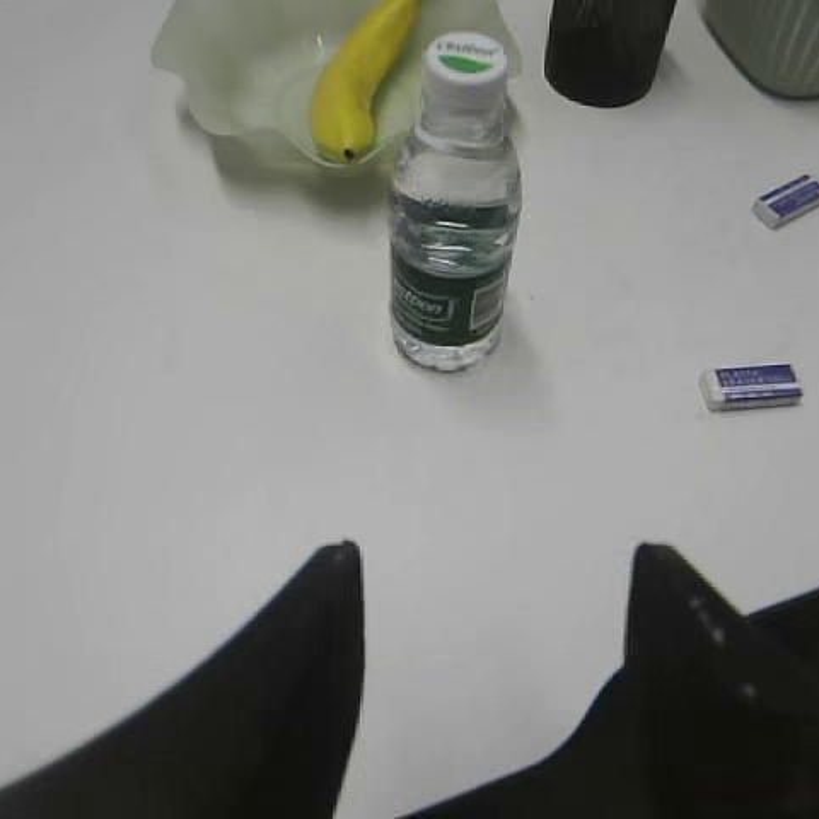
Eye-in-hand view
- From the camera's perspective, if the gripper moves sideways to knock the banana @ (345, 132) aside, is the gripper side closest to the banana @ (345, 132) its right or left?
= left
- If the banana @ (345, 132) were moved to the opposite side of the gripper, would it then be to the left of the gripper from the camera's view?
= no
